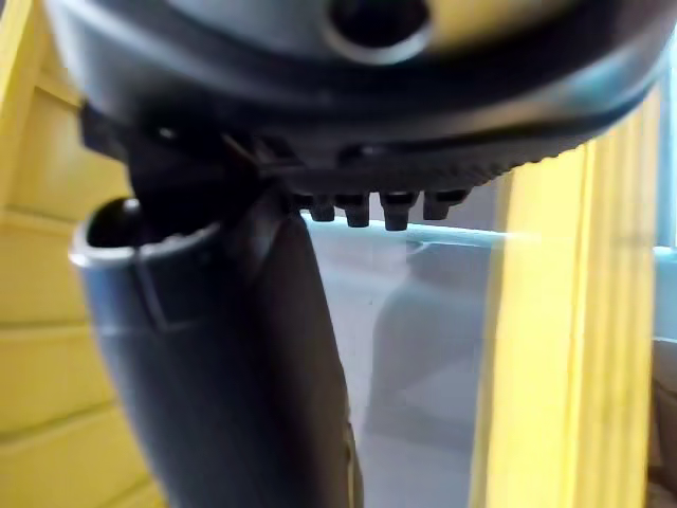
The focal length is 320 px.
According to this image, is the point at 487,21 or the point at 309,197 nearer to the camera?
the point at 487,21

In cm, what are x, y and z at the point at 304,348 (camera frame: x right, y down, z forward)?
(-0.9, 1.9, 7.0)

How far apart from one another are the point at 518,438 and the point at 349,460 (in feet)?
0.21

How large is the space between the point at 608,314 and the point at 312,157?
0.12m

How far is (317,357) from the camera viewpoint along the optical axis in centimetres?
7.7

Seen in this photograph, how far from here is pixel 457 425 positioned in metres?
0.14

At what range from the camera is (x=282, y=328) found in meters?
0.06

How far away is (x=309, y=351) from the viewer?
7.2 centimetres

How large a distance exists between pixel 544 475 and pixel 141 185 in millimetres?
128

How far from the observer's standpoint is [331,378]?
8.4 centimetres

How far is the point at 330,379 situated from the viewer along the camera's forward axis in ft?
0.27

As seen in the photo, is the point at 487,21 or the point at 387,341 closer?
the point at 487,21

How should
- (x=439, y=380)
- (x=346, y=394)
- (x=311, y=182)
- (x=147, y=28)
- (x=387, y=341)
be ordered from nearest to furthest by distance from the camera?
(x=147, y=28), (x=311, y=182), (x=346, y=394), (x=439, y=380), (x=387, y=341)

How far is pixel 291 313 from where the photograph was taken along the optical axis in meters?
0.07

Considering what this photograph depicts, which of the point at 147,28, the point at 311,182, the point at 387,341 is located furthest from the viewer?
the point at 387,341

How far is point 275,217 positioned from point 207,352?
2.8cm

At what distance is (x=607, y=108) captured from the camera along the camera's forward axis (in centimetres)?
5.6

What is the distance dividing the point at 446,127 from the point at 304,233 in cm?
3.9

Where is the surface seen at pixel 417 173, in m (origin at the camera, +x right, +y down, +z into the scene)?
(0.015, -0.018, 0.066)

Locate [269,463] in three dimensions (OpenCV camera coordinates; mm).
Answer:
(-15, 39, 62)

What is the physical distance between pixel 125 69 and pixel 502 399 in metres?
0.15

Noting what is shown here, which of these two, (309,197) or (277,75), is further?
(309,197)

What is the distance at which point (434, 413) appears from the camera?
0.14 meters
